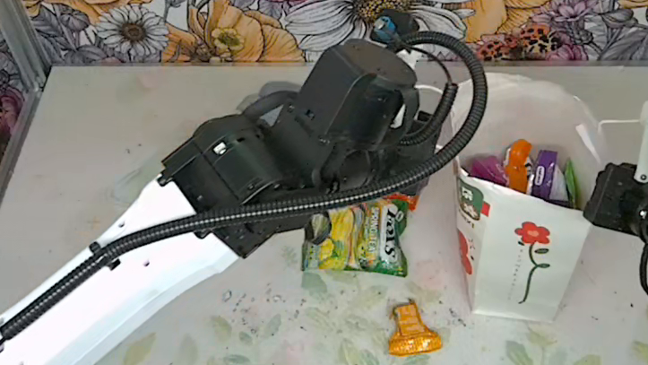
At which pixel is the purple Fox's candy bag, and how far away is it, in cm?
(542, 170), 85.7 cm
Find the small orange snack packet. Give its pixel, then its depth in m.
(411, 337), 0.900 m
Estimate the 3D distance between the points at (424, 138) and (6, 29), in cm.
91.6
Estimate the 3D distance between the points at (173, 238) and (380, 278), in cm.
58.7
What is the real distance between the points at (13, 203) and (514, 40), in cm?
89.1
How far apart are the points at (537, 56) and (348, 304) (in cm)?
62.1
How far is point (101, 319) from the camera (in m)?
0.409
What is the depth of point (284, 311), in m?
0.931
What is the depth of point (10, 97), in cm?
117.1
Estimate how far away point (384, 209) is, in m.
1.007
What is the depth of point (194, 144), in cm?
44.6
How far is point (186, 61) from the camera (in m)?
1.254
